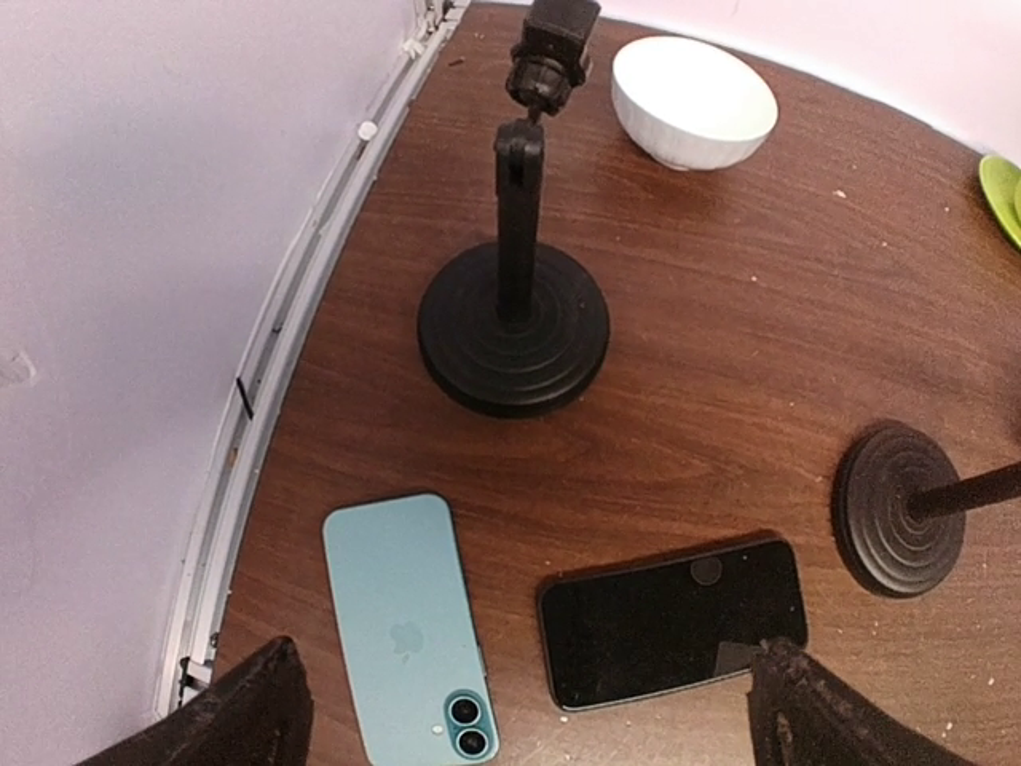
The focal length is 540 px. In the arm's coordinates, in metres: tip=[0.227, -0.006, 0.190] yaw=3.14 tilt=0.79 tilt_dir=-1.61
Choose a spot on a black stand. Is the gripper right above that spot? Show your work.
Black stand: pixel (902, 501)
Where the gripper would land: (519, 625)
Offset right in the image ≈ 0.233 m
Offset up in the image ≈ 0.054 m
Image right, in the arm's axes = (cos(yaw), sin(yaw)) = (cos(3.14), sin(3.14)) = (-1.000, 0.002)
Image up, in the arm's axes = (-sin(yaw), cos(yaw)) = (-0.002, -1.000)
Move = offset right · image right + offset up · image up = 0.233 · (-1.000, 0.002) + 0.054 · (-0.002, -1.000) = (-0.233, -0.054) m
Target = tip + move = (0.227, -0.006) + (-0.233, -0.054) = (-0.006, -0.060) m
Distance to move = √((-0.233)² + (-0.054)²) = 0.239 m
Lined up (within 0.02 m)? 0.239 ≥ 0.02, so no
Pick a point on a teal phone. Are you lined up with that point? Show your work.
Teal phone: pixel (412, 655)
Where the gripper would land: (519, 625)
Offset right in the image ≈ -0.055 m
Offset up in the image ≈ -0.017 m
Image right, in the arm's axes = (cos(yaw), sin(yaw)) = (cos(3.14), sin(3.14)) = (-1.000, 0.002)
Image up, in the arm's axes = (-sin(yaw), cos(yaw)) = (-0.002, -1.000)
Move = offset right · image right + offset up · image up = -0.055 · (-1.000, 0.002) + (-0.017) · (-0.002, -1.000) = (0.055, 0.017) m
Target = tip + move = (0.227, -0.006) + (0.055, 0.017) = (0.282, 0.011) m
Distance to move = √(0.055² + 0.017²) = 0.058 m
Lined up (within 0.02 m)? 0.058 ≥ 0.02, so no
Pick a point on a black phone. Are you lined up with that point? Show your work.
Black phone: pixel (643, 629)
Where the gripper would land: (519, 625)
Offset right in the image ≈ 0.064 m
Offset up in the image ≈ -0.004 m
Image right, in the arm's axes = (cos(yaw), sin(yaw)) = (cos(3.14), sin(3.14)) = (-1.000, 0.002)
Image up, in the arm's axes = (-sin(yaw), cos(yaw)) = (-0.002, -1.000)
Move = offset right · image right + offset up · image up = 0.064 · (-1.000, 0.002) + (-0.004) · (-0.002, -1.000) = (-0.064, 0.004) m
Target = tip + move = (0.227, -0.006) + (-0.064, 0.004) = (0.163, -0.002) m
Distance to move = √((-0.064)² + 0.004²) = 0.064 m
Lined up (within 0.02 m)? 0.064 ≥ 0.02, so no
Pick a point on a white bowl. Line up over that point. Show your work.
White bowl: pixel (693, 104)
Where the gripper would land: (519, 625)
Offset right in the image ≈ 0.125 m
Offset up in the image ≈ 0.344 m
Image right, in the arm's axes = (cos(yaw), sin(yaw)) = (cos(3.14), sin(3.14)) = (-1.000, 0.002)
Image up, in the arm's axes = (-sin(yaw), cos(yaw)) = (-0.002, -1.000)
Move = offset right · image right + offset up · image up = 0.125 · (-1.000, 0.002) + 0.344 · (-0.002, -1.000) = (-0.126, -0.344) m
Target = tip + move = (0.227, -0.006) + (-0.126, -0.344) = (0.101, -0.350) m
Distance to move = √((-0.126)² + (-0.344)²) = 0.366 m
Lined up to begin with (within 0.02 m)? 0.366 ≥ 0.02, so no
